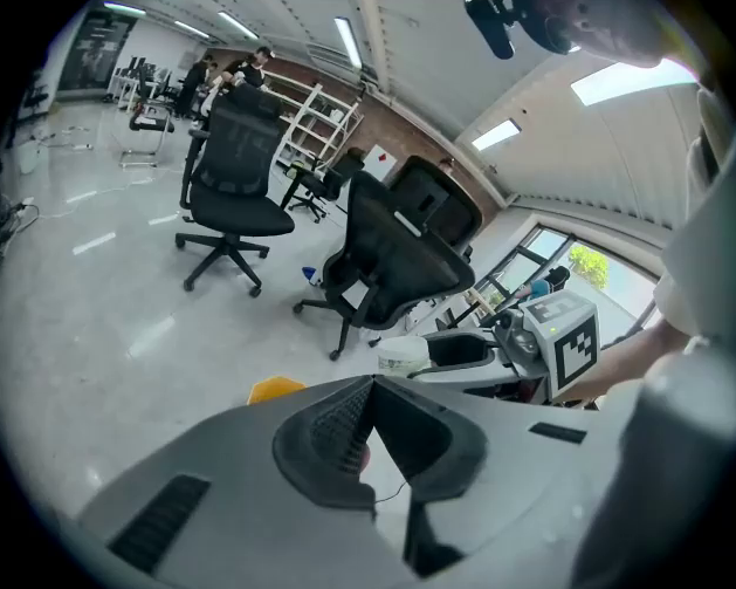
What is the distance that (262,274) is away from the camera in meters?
1.17

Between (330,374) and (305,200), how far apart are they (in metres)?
2.50

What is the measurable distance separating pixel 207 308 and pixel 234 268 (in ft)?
1.24

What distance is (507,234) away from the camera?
10.985 ft

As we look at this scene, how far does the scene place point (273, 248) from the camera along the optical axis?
144.2 centimetres

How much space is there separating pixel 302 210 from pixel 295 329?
7.057ft

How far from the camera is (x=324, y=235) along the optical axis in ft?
7.59

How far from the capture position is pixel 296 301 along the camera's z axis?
1.22m

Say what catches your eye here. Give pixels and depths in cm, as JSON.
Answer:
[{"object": "bin", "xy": [276, 390], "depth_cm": 55.1}]

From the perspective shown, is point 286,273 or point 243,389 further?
point 286,273

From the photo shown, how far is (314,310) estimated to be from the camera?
1264 millimetres

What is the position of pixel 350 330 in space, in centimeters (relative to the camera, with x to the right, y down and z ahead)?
(-13.8, 28.6, 136.5)

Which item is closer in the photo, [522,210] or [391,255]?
[391,255]

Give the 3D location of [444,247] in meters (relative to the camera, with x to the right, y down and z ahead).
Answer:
(0.216, -0.134, 0.470)

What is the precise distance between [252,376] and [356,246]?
0.78 m

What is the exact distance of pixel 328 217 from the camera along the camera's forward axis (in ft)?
9.78

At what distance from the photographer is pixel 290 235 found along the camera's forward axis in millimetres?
1763

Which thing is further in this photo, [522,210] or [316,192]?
[522,210]
